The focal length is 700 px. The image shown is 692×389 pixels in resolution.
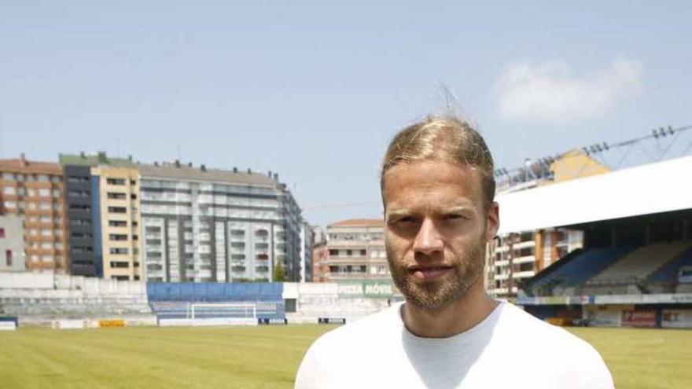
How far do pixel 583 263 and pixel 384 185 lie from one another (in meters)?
70.9

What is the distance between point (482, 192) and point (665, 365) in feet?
75.9

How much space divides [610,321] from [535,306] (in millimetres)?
9247

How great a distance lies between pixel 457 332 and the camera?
270 centimetres

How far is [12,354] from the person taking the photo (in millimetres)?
32094

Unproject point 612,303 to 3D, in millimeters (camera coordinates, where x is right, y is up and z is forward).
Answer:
(22030, -9020, 57812)

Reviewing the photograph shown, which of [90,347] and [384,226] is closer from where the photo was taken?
[384,226]

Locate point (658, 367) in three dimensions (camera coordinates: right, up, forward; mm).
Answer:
(9983, -5525, 22375)

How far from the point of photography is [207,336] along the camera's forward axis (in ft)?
155

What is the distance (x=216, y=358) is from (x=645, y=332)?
1208 inches

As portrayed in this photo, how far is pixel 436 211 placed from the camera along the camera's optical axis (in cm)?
264

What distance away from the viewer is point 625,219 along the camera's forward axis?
208 feet

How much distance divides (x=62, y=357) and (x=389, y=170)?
30640 mm

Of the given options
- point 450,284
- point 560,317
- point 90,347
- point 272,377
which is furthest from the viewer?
point 560,317

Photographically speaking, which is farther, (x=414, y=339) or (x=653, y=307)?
(x=653, y=307)

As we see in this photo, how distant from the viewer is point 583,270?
67562 millimetres

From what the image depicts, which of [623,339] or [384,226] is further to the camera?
[623,339]

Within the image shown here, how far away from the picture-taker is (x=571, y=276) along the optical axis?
6762cm

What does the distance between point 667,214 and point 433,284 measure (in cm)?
6192

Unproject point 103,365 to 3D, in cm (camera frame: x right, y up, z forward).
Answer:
(-903, -635, 2608)

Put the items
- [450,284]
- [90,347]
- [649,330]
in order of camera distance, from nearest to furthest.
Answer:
[450,284] → [90,347] → [649,330]

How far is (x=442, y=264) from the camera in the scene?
2627 millimetres

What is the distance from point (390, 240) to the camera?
2.72 metres
